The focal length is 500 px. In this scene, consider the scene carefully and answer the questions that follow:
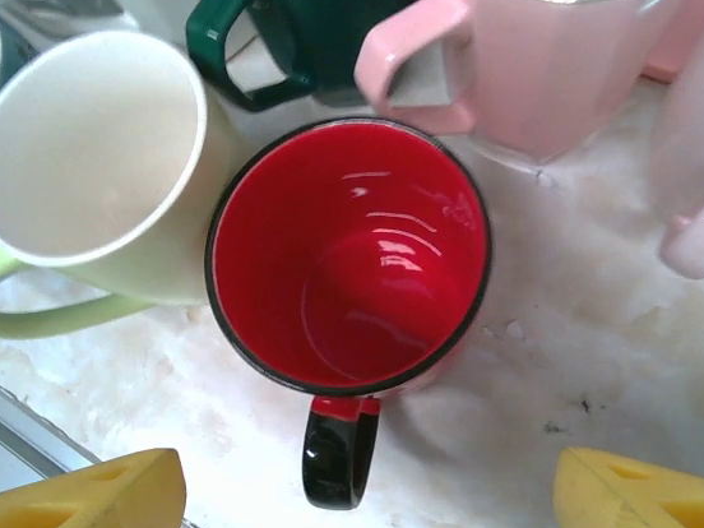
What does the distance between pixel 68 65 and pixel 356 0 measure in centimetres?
10.3

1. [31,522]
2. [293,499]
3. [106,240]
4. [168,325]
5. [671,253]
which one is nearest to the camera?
[31,522]

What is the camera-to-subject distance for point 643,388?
0.200 m

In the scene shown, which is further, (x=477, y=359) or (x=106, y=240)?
(x=477, y=359)

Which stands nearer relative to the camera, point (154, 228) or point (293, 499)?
point (154, 228)

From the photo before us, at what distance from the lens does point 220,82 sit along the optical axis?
18.2cm

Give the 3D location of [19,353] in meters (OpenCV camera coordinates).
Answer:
(-0.172, 0.047, 0.260)

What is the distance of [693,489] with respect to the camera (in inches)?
2.76

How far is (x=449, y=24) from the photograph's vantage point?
5.94 inches

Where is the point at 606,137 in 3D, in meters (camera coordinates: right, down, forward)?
(0.120, -0.060, 0.235)

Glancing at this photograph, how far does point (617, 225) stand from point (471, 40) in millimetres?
115

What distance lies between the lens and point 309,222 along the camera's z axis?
203 millimetres

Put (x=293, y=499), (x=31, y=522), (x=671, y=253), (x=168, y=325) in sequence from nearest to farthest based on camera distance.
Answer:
(x=31, y=522), (x=671, y=253), (x=293, y=499), (x=168, y=325)

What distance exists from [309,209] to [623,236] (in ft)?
0.457

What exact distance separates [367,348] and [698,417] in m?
0.137

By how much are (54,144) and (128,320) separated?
10.2cm

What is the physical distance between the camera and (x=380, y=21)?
0.200 m

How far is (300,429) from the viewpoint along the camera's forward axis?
22.2 cm

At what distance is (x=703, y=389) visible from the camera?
0.640ft

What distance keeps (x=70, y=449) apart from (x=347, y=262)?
162 mm

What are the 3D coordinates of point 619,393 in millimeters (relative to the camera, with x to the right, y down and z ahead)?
(110, 53, 201)

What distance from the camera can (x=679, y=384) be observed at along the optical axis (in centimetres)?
19.7
